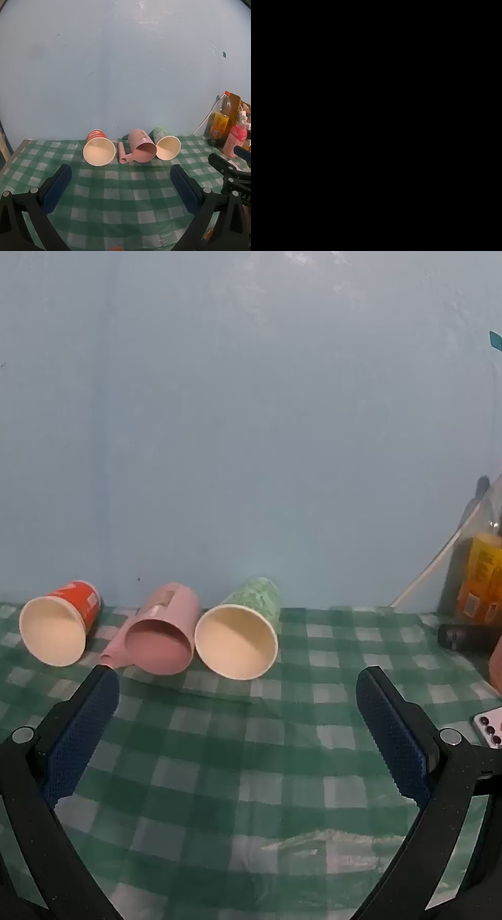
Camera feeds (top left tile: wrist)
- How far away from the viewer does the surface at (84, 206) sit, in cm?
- 19.6 cm
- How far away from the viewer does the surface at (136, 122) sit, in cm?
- 45.2 cm
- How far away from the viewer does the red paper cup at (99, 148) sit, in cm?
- 38.3 cm
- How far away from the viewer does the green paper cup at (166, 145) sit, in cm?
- 40.3 cm
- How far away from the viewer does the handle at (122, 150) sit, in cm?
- 36.6 cm
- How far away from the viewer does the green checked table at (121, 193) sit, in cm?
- 24.4 cm
